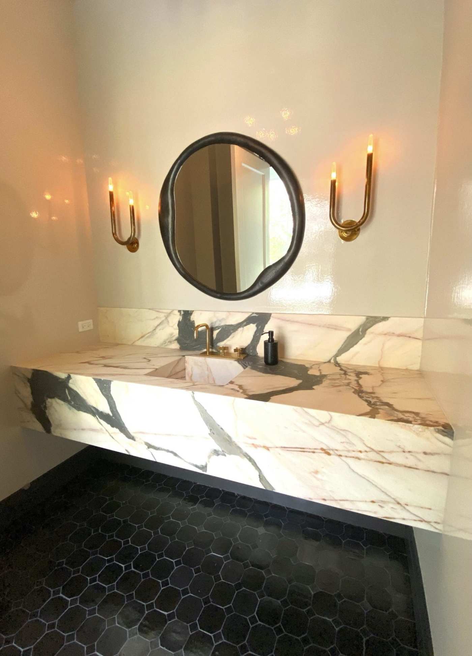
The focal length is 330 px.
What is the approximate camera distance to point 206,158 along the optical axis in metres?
1.76

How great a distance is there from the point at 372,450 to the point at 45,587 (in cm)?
143

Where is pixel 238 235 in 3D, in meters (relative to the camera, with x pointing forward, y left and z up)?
(1.76, -0.01, 0.49)

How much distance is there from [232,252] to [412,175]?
2.88 feet

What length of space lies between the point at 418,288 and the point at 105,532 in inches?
73.4

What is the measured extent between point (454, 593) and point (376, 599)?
560 millimetres

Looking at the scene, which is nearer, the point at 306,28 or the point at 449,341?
the point at 449,341

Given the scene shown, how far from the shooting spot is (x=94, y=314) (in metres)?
2.24

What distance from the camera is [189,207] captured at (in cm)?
186

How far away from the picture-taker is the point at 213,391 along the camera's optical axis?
4.39ft

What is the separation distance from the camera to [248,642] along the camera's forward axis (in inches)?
45.6

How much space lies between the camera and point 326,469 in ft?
3.87

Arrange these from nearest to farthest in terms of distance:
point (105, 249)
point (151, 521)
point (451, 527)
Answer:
point (451, 527), point (151, 521), point (105, 249)

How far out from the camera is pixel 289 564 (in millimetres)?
1442

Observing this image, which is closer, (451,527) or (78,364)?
(451,527)

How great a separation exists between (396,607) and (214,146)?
2.17 meters

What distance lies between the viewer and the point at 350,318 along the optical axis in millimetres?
1573

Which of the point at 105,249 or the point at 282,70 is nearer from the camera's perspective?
the point at 282,70

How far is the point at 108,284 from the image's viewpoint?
7.20 feet

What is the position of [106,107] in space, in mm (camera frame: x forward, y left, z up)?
(1979, 770, 1307)

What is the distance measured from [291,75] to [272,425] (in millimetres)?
1538

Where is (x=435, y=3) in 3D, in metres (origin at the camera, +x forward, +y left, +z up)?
(1.25, -0.75, 1.22)

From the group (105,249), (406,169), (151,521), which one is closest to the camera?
(406,169)
